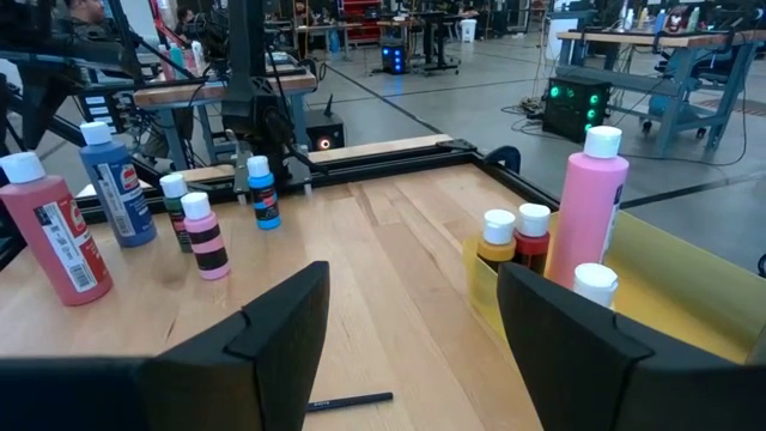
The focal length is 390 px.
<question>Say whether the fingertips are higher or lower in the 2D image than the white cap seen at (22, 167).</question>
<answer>lower</answer>
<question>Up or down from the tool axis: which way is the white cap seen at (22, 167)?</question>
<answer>down</answer>
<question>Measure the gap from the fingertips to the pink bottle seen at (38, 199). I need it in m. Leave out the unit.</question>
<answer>0.420</answer>
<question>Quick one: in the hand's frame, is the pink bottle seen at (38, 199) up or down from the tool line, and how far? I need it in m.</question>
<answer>0.061 down</answer>
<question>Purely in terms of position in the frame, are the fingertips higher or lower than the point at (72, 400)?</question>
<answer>higher</answer>
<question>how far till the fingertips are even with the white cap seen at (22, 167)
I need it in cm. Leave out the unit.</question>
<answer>25.5</answer>
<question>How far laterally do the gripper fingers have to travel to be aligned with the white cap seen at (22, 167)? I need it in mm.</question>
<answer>346 left</answer>
